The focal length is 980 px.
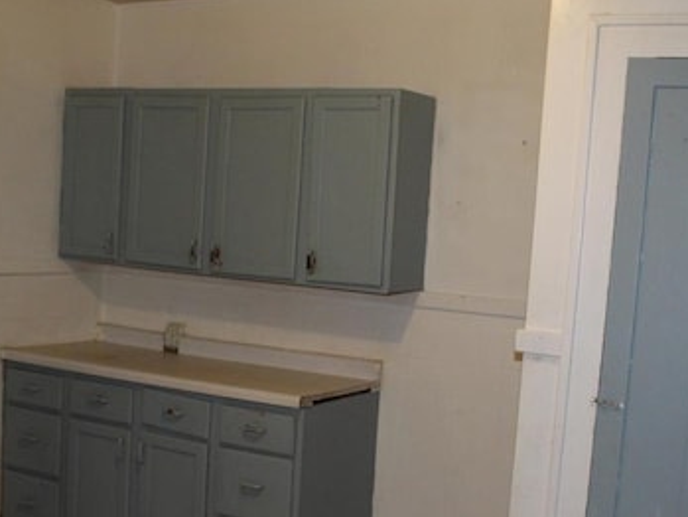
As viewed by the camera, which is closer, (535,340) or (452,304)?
(535,340)

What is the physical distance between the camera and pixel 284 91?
4.01m

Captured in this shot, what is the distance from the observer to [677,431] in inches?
102

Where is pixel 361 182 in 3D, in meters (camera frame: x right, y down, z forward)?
(0.07, -0.29, 3.84)

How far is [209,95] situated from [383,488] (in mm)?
1807

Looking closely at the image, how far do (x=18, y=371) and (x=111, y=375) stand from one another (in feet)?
1.74

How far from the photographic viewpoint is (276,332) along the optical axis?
14.4 ft

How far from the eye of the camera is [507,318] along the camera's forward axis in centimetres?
387

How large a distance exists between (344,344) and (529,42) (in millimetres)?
1456

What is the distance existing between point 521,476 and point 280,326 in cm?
181

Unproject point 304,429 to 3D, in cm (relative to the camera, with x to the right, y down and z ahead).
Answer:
(-15, 64, 367)

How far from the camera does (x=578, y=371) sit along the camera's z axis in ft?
8.86

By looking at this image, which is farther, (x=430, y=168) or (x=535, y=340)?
(x=430, y=168)

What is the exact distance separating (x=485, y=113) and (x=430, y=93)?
0.26 m

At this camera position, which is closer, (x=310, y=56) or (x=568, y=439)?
(x=568, y=439)

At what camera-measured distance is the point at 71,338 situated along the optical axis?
4769 mm

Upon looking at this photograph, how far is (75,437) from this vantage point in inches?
166

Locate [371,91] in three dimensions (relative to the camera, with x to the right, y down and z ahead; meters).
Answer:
(0.11, -0.64, 3.82)

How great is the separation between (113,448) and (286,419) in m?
0.87

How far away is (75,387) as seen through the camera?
13.8 feet

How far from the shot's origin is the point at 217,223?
4.18 m
